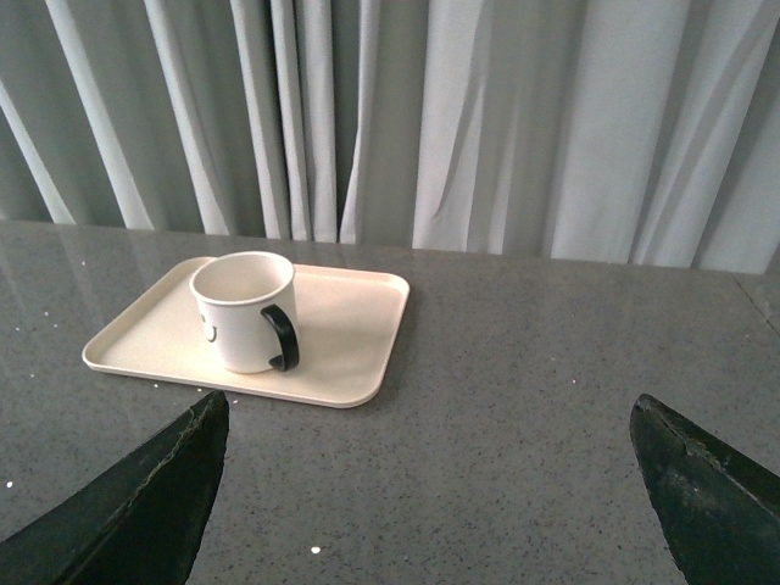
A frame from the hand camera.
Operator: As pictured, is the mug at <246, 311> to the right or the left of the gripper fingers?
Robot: left
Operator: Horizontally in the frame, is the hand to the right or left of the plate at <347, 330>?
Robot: right
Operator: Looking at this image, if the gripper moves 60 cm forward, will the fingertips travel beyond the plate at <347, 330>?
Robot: yes
